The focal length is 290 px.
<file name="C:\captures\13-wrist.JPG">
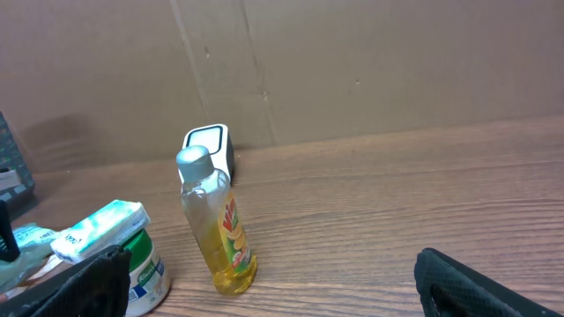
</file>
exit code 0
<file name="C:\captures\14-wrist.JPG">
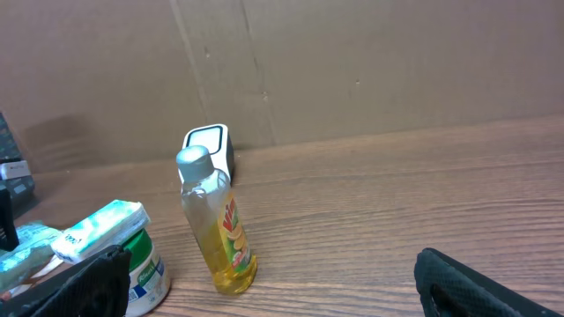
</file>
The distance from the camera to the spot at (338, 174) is 48.9 cm.
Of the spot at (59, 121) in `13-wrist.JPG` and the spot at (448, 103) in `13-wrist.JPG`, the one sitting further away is the spot at (59, 121) in `13-wrist.JPG`.
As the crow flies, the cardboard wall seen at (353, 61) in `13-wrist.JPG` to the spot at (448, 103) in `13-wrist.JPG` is 19.9 cm.
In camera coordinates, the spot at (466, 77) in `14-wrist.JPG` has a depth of 51.9 cm.
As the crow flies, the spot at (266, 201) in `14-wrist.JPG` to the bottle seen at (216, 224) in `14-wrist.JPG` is 19.4 cm.
